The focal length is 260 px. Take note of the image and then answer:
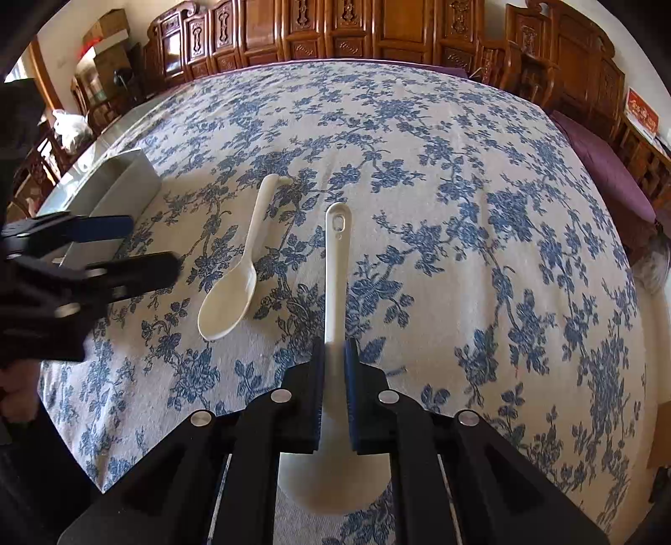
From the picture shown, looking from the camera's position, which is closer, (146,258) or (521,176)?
(146,258)

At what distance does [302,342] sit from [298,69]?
1.925ft

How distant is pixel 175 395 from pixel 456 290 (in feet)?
0.637

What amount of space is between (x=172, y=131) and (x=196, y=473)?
1.603 ft

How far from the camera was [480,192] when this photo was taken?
0.195 m

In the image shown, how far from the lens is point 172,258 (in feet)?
0.360

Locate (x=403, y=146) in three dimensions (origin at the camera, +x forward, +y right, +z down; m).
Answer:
(0.234, 0.072, -0.142)

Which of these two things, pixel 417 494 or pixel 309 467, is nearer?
pixel 417 494

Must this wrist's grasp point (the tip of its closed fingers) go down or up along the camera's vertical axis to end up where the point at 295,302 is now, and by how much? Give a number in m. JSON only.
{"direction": "up", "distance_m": 0.025}

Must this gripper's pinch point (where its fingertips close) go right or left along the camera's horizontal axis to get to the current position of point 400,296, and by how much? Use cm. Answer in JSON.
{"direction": "right", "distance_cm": 4.0}

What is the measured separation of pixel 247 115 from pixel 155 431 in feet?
1.292

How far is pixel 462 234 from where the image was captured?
0.174 meters

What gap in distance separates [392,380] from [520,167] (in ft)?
0.898

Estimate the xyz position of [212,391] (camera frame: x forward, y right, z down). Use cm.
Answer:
(13.4, -7.3, 6.5)

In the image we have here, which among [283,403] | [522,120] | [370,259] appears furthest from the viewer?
[522,120]

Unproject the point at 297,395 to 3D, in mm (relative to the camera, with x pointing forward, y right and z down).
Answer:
(81, -12, 38)

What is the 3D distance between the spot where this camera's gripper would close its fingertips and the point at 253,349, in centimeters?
5.2

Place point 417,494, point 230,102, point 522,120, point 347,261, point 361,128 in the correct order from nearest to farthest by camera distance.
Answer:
point 417,494, point 347,261, point 361,128, point 522,120, point 230,102

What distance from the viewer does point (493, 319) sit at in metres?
0.141

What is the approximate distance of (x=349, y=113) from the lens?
279mm

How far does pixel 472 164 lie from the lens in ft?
0.710

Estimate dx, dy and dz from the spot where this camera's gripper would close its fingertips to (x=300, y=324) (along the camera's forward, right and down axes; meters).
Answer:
(0.022, -0.021, -0.012)

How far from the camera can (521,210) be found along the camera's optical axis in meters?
0.185

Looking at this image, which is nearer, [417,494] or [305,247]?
[417,494]

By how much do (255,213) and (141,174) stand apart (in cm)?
16.0

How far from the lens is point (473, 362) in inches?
5.11

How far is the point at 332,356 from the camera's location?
0.384 feet
